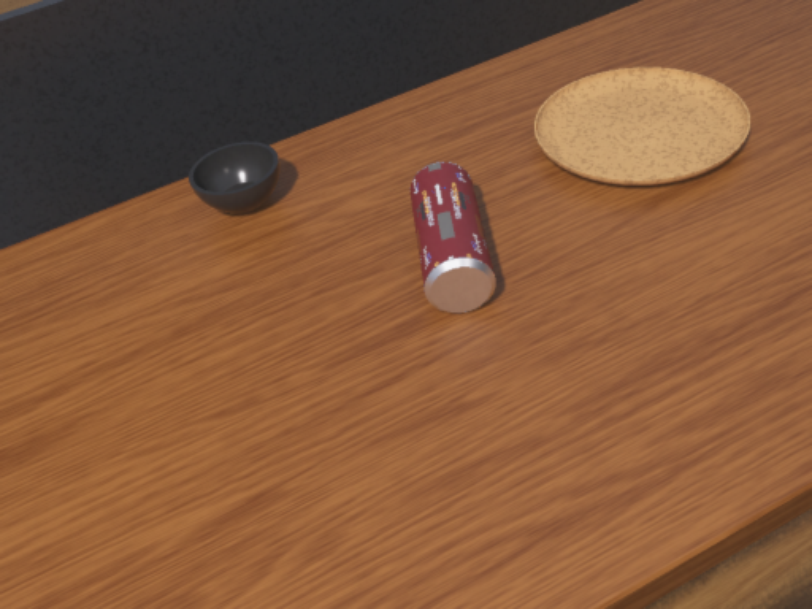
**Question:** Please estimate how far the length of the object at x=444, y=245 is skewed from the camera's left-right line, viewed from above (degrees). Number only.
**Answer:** 85

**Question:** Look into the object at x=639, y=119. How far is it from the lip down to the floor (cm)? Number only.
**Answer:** 1.3

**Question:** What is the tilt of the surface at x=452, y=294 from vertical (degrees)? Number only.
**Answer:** 0

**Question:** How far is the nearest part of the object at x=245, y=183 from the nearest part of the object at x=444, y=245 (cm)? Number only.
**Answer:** 12.7

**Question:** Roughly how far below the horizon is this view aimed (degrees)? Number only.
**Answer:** 42

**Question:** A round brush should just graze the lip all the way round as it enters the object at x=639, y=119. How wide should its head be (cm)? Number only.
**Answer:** 18.4

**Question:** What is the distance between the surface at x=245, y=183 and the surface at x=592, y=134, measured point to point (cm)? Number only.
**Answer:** 32.6

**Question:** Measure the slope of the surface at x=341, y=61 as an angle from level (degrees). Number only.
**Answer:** 90

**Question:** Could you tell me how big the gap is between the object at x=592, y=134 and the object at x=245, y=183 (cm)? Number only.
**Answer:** 23.3

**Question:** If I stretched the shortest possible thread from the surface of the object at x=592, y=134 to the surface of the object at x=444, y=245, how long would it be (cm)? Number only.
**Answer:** 8.3

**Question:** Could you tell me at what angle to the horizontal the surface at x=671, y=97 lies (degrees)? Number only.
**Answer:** 1

